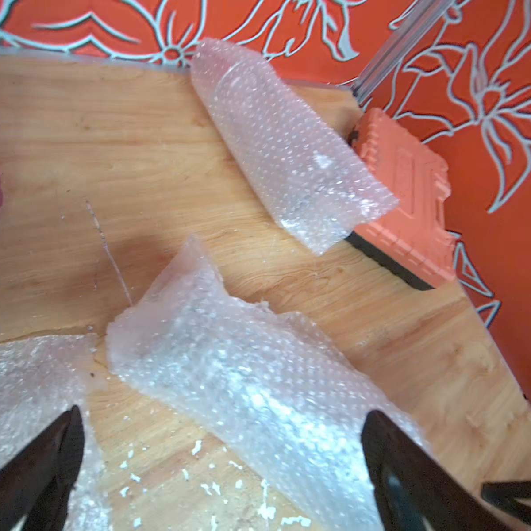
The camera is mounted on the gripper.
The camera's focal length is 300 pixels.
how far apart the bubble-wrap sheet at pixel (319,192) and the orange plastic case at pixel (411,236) 0.193 m.
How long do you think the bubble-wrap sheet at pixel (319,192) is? 0.292 m.
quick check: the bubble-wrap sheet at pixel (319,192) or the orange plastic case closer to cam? The bubble-wrap sheet.
